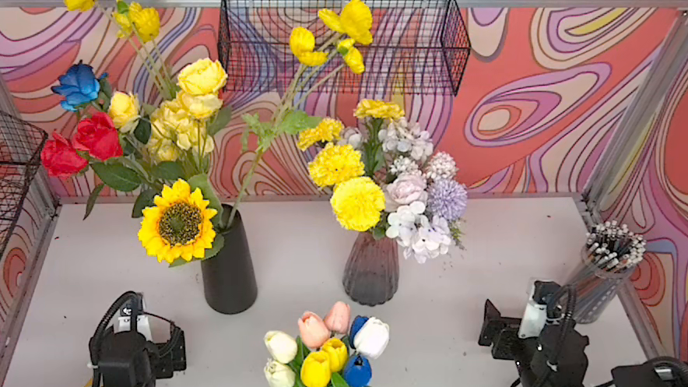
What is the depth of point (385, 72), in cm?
104.4
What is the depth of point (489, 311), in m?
0.893
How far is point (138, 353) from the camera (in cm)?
73.4
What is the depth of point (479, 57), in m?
1.028
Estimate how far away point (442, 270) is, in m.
1.109
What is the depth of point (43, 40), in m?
0.983
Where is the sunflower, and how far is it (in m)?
(179, 224), 0.669 m
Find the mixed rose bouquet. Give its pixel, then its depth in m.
(164, 124), 0.764 m
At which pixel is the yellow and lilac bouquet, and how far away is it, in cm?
(380, 168), 91.9 cm
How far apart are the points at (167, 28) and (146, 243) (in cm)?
49.4
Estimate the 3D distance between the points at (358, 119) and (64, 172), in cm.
44.0
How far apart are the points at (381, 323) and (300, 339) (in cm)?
9.8
